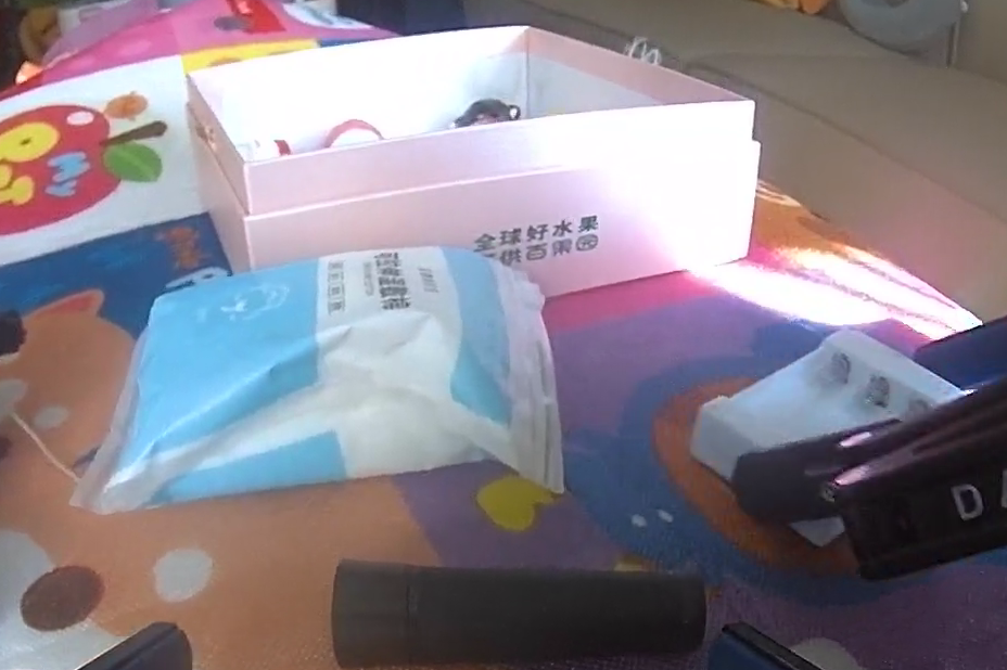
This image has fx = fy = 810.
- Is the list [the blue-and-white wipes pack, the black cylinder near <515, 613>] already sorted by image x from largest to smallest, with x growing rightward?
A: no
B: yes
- A: no
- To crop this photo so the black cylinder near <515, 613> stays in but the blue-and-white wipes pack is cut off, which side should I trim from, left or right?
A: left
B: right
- A: left
